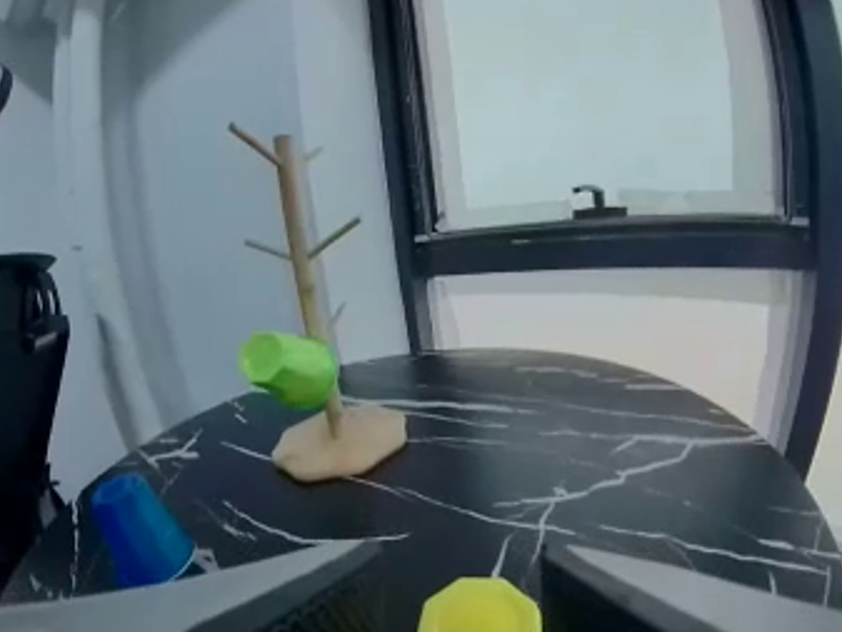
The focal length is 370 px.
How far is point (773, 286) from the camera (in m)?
0.66
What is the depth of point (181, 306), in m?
0.97
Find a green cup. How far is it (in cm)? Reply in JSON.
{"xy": [288, 365], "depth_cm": 30.1}
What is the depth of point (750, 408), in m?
0.77
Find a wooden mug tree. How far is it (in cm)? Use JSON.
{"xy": [343, 440], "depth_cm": 40.8}
